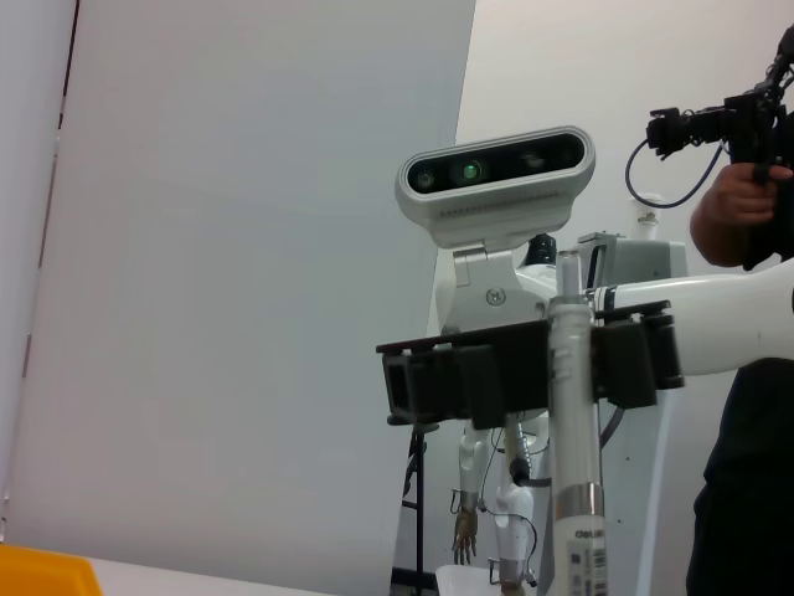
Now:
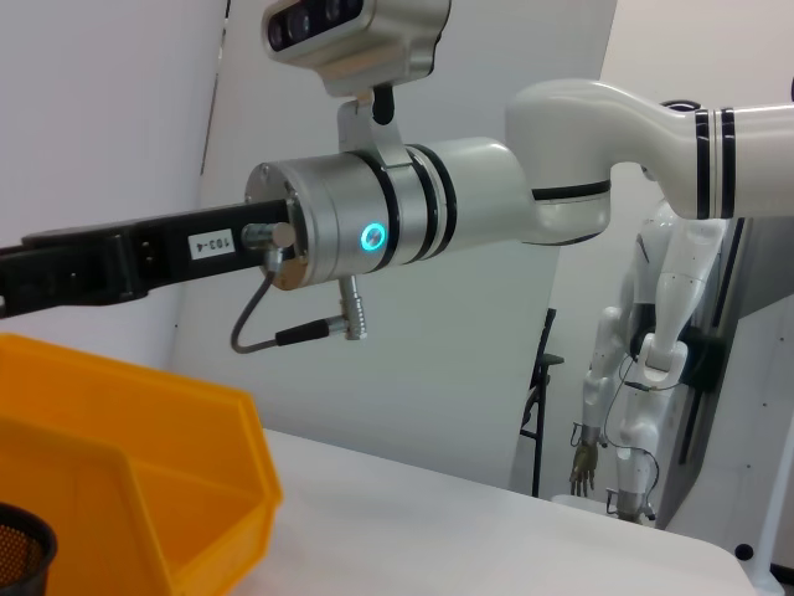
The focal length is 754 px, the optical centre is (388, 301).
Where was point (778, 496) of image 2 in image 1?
[648, 547]
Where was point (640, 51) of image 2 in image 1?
[487, 128]
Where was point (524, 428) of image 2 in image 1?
[405, 499]
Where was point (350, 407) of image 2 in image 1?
[216, 527]
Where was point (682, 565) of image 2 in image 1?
out of view
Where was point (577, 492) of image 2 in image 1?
[460, 560]
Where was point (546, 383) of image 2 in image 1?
[423, 450]
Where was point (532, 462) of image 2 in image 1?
[415, 534]
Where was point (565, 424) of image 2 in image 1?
[444, 490]
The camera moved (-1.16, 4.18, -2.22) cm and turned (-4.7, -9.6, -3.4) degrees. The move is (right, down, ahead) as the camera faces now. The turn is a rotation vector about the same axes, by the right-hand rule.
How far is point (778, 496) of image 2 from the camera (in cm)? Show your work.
Match in image 1: (648, 547)
Lens distortion: small
Without the rotation = (648, 547) rotated by (4.7, 9.6, 3.4) degrees = (776, 515)
Parallax in y = 515 - 496 = 19 px
Pixels from centre = 515 - 301 = 214 px
Depth = (focal length × move down - pixels from centre × move ahead) / parallax = (754 × 4.18 - 214 × (-2.22)) / 19 = (3151.72 - (-475.08)) / 19 = 3626.8 / 19 = 190.9 cm
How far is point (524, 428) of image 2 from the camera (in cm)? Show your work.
Match in image 1: (405, 499)
Lens distortion: small
Without the rotation = (405, 499) rotated by (4.7, 9.6, 3.4) degrees = (522, 441)
Parallax in y = 441 - 428 = 13 px
Pixels from centre = 441 - 301 = 140 px
Depth = (focal length × move down - pixels from centre × move ahead) / parallax = (754 × 4.18 - 140 × (-2.22)) / 13 = (3151.72 - (-310.8)) / 13 = 3462.52 / 13 = 266.3 cm
